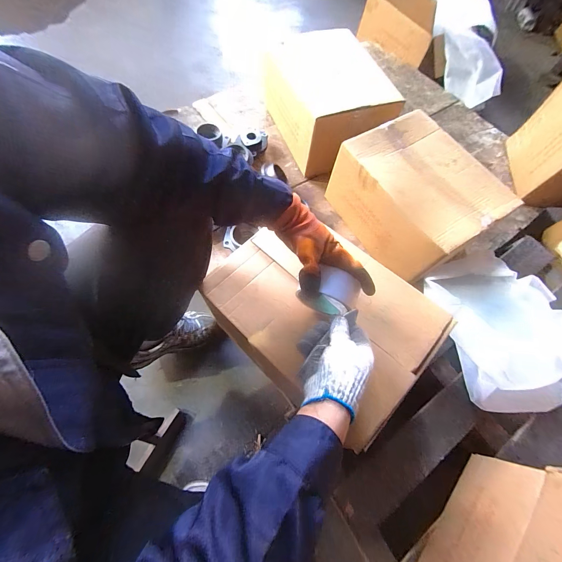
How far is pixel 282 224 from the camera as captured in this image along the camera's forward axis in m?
0.387

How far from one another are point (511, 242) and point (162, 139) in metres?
1.047

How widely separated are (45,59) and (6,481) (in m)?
0.299

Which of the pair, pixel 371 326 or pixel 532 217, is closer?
pixel 371 326

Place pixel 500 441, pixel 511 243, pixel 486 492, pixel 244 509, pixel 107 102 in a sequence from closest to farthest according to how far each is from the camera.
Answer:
pixel 244 509
pixel 107 102
pixel 486 492
pixel 500 441
pixel 511 243

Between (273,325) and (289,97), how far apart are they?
682mm

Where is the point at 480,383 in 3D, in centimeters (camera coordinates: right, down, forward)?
(42.9, 21.9, 59.7)

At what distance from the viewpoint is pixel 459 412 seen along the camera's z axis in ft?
2.041

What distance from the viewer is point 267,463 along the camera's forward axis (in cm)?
24.4

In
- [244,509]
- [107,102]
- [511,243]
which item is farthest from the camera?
[511,243]

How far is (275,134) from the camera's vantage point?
0.955 metres

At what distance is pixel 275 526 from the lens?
0.680 ft

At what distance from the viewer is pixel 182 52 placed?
4.350 feet

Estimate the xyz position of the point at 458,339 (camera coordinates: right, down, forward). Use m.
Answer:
(0.400, 0.132, 0.627)

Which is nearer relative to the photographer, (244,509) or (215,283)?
(244,509)

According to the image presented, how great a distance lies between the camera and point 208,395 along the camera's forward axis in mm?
737

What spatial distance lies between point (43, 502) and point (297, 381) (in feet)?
1.009

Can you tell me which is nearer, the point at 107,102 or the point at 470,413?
the point at 107,102

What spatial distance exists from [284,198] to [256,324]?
0.213 meters

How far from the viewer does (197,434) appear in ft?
2.274

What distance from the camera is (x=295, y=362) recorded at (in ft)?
1.399

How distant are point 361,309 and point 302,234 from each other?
0.178 metres

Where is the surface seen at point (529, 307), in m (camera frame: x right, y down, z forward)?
(0.573, 0.060, 0.639)
